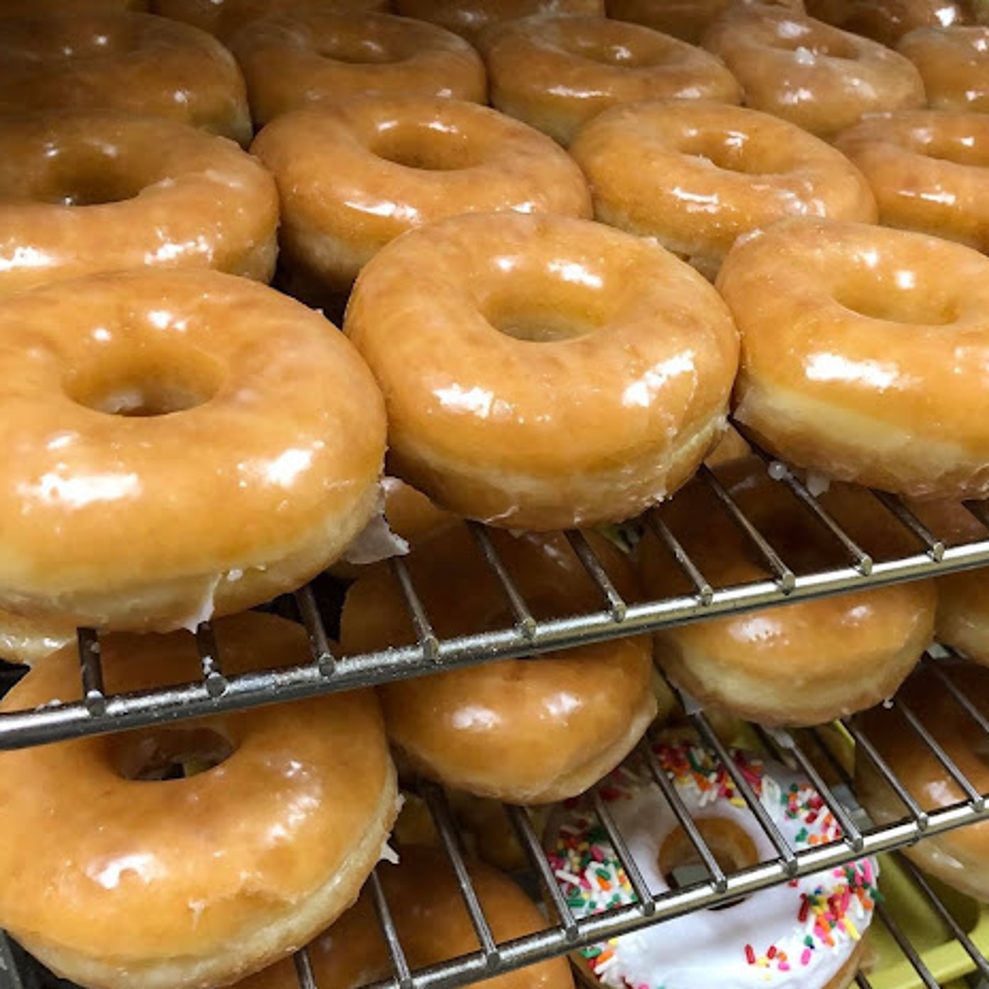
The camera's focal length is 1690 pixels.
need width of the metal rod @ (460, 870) About 0.3 cm.
